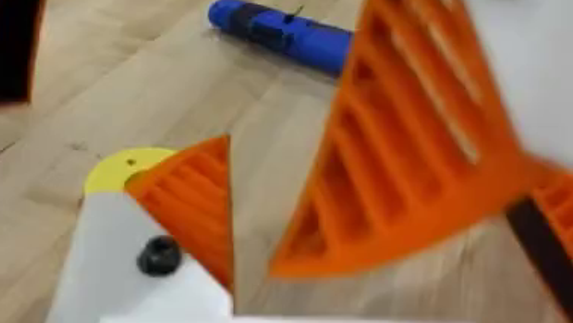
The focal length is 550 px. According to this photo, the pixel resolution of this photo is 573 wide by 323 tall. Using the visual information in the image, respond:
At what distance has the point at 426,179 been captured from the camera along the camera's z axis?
12.5cm

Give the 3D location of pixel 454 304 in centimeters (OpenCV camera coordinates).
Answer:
(10.5, 9.0, 37.1)

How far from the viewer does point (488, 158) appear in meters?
0.114

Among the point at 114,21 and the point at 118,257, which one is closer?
the point at 118,257

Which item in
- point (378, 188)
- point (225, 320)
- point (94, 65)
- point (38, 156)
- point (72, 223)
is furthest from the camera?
point (94, 65)

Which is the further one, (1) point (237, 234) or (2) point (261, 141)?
(2) point (261, 141)

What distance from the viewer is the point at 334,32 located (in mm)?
560

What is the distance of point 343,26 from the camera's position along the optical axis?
0.676m

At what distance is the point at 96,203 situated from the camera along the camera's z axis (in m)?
0.120

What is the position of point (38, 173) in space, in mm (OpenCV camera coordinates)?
(-182, 9, 392)

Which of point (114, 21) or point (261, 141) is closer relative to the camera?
point (261, 141)

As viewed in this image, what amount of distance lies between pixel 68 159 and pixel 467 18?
365 millimetres

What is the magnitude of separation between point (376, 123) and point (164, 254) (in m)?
0.054

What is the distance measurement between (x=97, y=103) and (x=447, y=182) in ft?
1.337

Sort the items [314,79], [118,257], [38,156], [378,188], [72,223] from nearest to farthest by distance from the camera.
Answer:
[118,257]
[378,188]
[72,223]
[38,156]
[314,79]

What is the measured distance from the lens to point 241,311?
335 millimetres

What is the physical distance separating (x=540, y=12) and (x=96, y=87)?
0.450 metres

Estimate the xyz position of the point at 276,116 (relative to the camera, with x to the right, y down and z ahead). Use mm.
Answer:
(-9, -42, 502)

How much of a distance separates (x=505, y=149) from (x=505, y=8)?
0.027 metres

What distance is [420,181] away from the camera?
125mm

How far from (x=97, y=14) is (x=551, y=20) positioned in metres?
0.586

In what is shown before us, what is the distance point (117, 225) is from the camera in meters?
0.115

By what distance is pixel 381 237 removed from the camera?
5.15 inches
